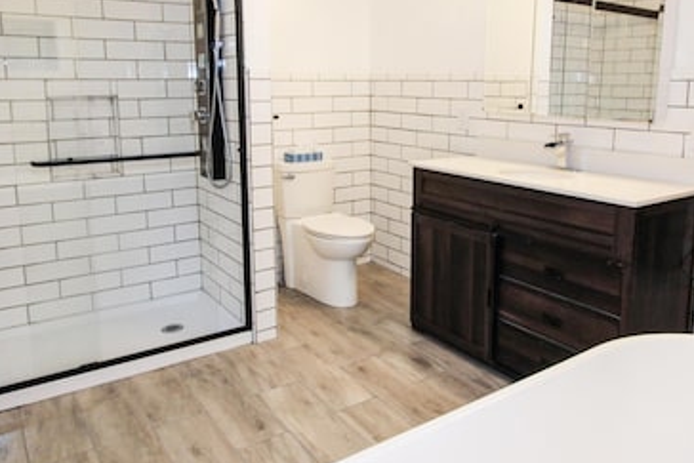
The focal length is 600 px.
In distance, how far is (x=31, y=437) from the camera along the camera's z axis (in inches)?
92.3

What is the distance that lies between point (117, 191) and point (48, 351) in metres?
0.87

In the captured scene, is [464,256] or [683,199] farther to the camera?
[464,256]

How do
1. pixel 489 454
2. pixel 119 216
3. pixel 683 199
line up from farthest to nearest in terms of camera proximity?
pixel 119 216
pixel 683 199
pixel 489 454

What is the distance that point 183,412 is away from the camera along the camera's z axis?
2487 mm

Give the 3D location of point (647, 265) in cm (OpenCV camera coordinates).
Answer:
(109, 12, 214)

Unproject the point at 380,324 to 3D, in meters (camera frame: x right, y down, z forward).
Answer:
(0.18, 0.49, 3.26)

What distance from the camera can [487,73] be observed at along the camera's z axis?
3.18 metres

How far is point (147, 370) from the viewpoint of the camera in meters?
2.82

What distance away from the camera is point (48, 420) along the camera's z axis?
2453 millimetres

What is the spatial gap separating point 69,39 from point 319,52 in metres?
1.46

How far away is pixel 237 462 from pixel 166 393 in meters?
0.60

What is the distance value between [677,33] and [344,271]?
2.04 meters

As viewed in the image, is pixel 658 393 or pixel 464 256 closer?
pixel 658 393

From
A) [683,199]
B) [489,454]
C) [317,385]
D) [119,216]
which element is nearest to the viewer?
[489,454]

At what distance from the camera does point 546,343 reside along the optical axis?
2435mm

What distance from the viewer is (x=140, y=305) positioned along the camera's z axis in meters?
3.38

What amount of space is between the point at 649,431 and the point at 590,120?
1502 mm

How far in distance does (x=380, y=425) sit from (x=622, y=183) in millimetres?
1351

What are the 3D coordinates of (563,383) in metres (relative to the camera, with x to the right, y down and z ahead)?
(0.55, 0.38, 1.54)

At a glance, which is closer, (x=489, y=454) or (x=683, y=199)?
(x=489, y=454)

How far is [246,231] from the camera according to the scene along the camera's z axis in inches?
117

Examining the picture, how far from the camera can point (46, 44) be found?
2.90 metres
